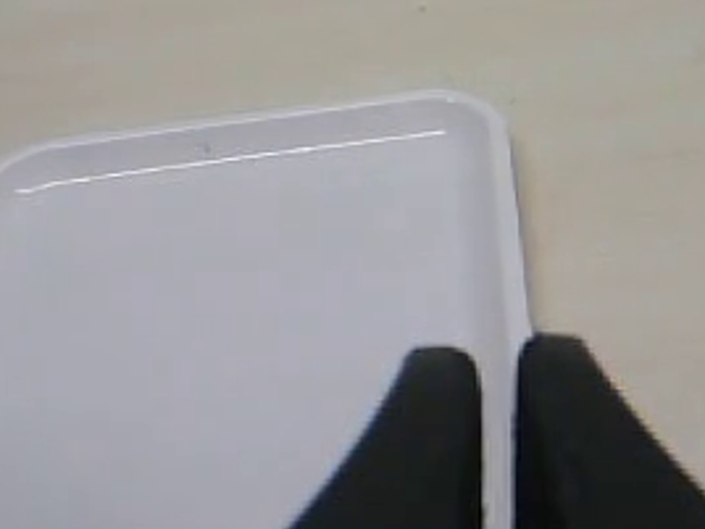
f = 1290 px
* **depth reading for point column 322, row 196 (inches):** 17
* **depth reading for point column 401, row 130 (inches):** 18
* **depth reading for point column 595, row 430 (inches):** 4
